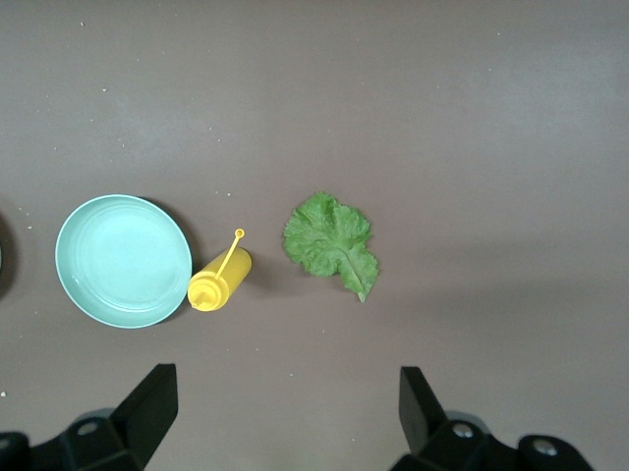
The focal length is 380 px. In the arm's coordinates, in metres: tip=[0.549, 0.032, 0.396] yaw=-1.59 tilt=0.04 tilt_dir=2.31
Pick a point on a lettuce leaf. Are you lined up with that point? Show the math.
Lettuce leaf: at (326, 233)
Spot straight below the gripper: (314, 240)
Gap right in the image ≈ 0.018 m
Gap up in the image ≈ 0.010 m
Image right, in the arm's axes = (cos(yaw), sin(yaw)) = (cos(-1.59), sin(-1.59)) = (-0.019, -1.000)
Image up, in the arm's axes = (-sin(yaw), cos(yaw)) = (1.000, -0.019)
Move = gap right × image right + gap up × image up = 0.018 × (-0.019, -1.000) + 0.010 × (1.000, -0.019) = (0.010, -0.018) m
New position = tip + move = (0.549, 0.032) + (0.010, -0.018) = (0.559, 0.014) m
Distance to move = √(0.010² + (-0.018)²) = 0.021 m
Lined up (within 0.02 m)? 0.021 ≥ 0.02, so no
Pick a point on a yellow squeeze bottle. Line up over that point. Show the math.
Yellow squeeze bottle: at (214, 284)
Spot straight below the gripper: (314, 240)
Gap right in the image ≈ -0.106 m
Gap up in the image ≈ -0.026 m
Image right, in the arm's axes = (cos(yaw), sin(yaw)) = (cos(-1.59), sin(-1.59)) = (-0.019, -1.000)
Image up, in the arm's axes = (-sin(yaw), cos(yaw)) = (1.000, -0.019)
Move = gap right × image right + gap up × image up = -0.106 × (-0.019, -1.000) + (-0.026) × (1.000, -0.019) = (-0.024, 0.106) m
New position = tip + move = (0.549, 0.032) + (-0.024, 0.106) = (0.525, 0.138) m
Distance to move = √((-0.024)² + 0.106²) = 0.109 m
Already lined up (within 0.02 m)? 0.109 ≥ 0.02, so no
